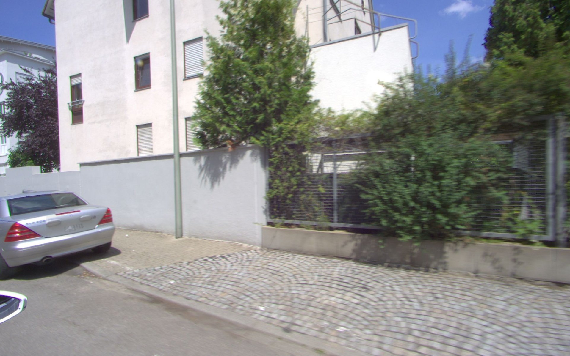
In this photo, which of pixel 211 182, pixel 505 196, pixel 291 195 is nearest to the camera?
pixel 505 196

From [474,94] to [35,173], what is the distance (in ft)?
49.1

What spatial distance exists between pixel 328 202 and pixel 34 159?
1794 centimetres

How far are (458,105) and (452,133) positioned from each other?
93 cm

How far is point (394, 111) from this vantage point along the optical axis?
4456mm

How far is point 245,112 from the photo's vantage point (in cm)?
581

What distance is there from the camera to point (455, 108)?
168 inches

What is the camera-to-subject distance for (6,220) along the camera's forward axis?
4478 mm

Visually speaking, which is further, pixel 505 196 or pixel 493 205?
pixel 493 205

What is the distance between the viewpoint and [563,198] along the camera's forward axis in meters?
3.64

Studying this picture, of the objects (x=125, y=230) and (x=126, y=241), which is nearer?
(x=126, y=241)

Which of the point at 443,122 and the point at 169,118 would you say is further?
the point at 169,118

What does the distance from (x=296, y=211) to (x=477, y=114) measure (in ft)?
11.5

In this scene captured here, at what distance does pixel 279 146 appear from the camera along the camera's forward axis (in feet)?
19.0

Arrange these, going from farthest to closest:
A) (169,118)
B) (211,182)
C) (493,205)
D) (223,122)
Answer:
(169,118) > (211,182) > (223,122) > (493,205)

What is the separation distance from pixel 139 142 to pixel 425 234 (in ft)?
37.4

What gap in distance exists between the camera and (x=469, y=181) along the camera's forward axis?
3.74 meters

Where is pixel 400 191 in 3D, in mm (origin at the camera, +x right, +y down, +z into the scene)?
(1662, 185, 4196)

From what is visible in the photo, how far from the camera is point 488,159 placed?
3.89 meters

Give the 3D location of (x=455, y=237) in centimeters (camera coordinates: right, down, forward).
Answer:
(248, 84, 422)

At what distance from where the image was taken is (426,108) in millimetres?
4082

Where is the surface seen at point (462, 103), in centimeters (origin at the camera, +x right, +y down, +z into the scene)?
(249, -100, 412)

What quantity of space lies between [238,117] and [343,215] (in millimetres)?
2866
